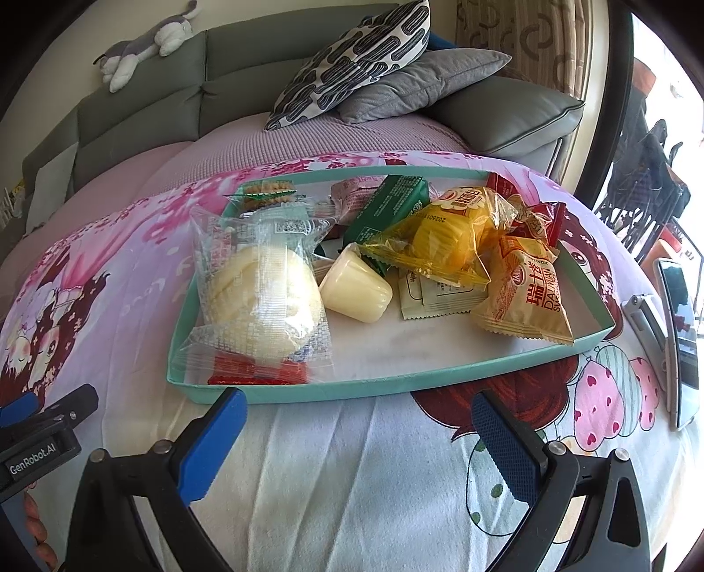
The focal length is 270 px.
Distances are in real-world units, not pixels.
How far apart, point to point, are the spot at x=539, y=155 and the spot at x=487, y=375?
roughly 54.4 cm
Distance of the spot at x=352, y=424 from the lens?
roughly 13.3 cm
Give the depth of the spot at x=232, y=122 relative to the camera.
roughly 66.4 cm
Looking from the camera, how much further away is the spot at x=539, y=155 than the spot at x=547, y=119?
roughly 7.4 cm
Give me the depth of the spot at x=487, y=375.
roughly 13.3 cm
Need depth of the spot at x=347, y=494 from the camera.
roughly 10.9 cm
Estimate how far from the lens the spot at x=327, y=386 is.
roughly 12.1 cm
